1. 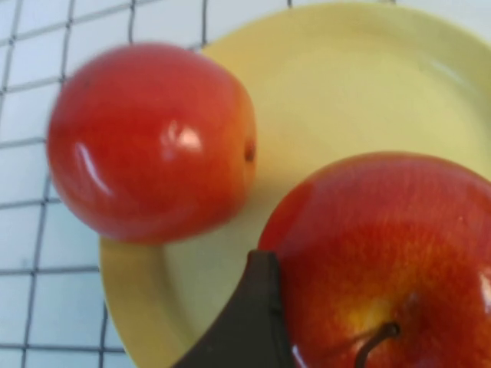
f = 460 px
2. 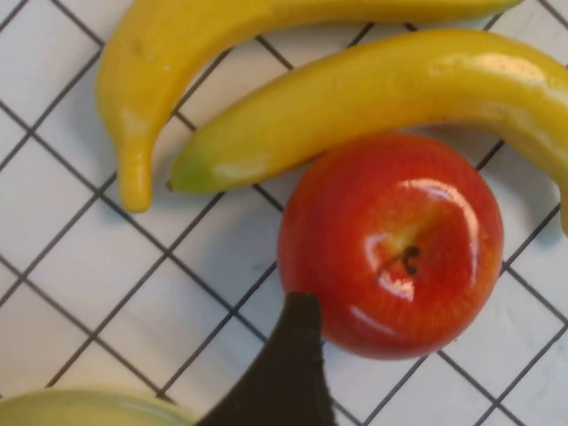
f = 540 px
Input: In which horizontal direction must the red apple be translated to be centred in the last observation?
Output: Left
